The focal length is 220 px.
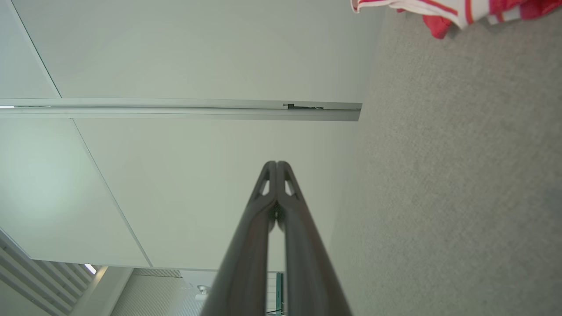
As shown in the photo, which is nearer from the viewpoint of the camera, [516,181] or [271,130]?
[516,181]

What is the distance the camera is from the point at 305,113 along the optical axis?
73.2cm

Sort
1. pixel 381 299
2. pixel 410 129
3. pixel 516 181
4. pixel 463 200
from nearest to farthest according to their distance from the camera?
pixel 516 181 < pixel 463 200 < pixel 410 129 < pixel 381 299

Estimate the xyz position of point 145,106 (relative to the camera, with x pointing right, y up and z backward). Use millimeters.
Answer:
(-454, 170, -721)

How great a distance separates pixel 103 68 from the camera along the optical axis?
0.640 metres

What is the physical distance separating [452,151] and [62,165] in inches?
49.46

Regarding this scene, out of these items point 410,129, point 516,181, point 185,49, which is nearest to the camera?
point 516,181

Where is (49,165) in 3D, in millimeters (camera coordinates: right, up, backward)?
(-969, -35, -867)

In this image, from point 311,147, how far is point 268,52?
0.359m

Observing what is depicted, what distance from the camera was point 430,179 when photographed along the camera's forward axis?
197 mm

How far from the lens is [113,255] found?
1257 millimetres

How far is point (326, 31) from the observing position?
1.932 feet

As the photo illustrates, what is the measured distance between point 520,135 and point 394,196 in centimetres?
14.9

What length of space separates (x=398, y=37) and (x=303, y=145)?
55.1 cm

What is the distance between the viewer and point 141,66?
640 mm

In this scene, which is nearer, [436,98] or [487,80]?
[487,80]

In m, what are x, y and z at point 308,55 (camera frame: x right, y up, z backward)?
(0.082, 0.295, -0.625)

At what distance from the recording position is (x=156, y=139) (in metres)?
0.787

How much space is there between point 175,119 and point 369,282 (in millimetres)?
723

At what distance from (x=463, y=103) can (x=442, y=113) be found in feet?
0.073

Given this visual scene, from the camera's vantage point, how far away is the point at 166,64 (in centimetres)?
63.7

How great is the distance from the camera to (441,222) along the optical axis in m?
0.183
